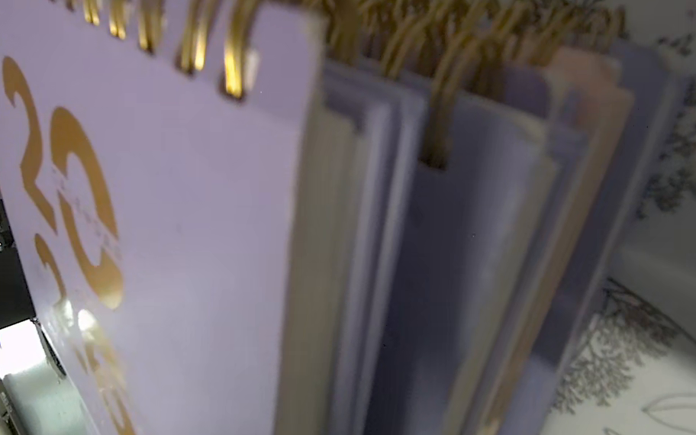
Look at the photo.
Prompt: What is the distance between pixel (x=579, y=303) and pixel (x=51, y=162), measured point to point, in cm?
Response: 12.0

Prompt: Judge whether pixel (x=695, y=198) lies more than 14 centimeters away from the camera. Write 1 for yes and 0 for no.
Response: 0

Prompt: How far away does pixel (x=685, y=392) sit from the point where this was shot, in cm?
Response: 11.8

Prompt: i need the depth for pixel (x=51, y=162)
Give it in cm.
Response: 10.6

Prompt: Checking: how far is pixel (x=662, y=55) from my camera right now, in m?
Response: 0.106

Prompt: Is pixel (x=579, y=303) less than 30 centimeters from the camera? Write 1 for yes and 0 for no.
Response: 1

